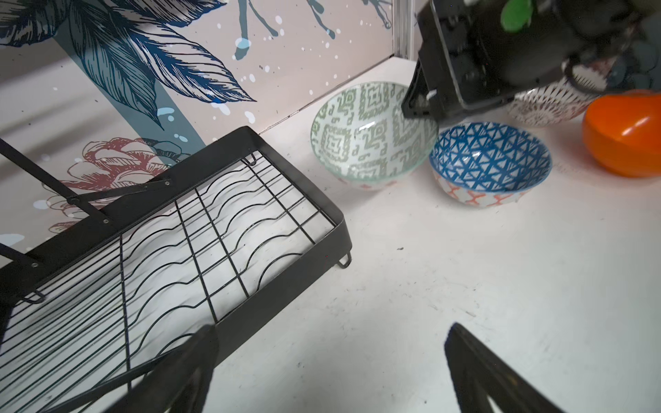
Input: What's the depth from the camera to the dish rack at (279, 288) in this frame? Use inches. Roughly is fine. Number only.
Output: 8
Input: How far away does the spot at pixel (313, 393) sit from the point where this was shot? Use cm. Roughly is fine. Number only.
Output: 21
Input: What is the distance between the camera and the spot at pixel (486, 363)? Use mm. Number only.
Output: 71
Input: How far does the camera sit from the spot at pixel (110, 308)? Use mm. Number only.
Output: 282
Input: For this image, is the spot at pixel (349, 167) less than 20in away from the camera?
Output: Yes
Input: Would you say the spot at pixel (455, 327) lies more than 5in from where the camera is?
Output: No
